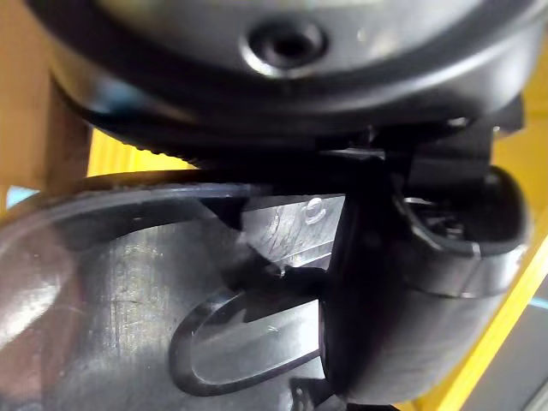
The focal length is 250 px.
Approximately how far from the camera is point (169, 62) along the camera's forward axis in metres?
0.045

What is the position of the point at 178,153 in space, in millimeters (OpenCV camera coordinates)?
(-28, -17, 65)

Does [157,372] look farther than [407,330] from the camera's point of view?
Yes

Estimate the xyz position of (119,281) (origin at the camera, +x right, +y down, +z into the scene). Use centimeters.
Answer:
(-4.5, 1.7, 6.9)

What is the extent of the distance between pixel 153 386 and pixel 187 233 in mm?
56

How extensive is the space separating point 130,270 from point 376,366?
0.231 ft

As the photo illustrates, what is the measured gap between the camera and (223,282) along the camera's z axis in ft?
0.278

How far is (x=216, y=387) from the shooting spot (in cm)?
9.9

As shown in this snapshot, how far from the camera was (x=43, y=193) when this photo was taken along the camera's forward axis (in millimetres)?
55

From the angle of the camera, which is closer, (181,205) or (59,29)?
(59,29)

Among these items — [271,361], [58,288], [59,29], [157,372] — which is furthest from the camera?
[271,361]

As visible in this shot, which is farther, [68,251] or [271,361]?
[271,361]

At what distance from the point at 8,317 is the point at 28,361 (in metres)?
0.013

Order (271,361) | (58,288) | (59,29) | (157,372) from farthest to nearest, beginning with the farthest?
(271,361) → (157,372) → (58,288) → (59,29)

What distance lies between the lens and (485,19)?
0.036m

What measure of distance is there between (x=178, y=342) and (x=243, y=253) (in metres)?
0.036

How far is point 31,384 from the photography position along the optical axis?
64 mm

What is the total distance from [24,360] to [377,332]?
87 millimetres

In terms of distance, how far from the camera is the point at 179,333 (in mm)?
83

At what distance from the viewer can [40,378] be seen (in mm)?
65

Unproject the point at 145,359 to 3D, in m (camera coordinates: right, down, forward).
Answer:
(-0.044, 0.044, 0.080)

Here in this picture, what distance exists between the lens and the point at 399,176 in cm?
5.5
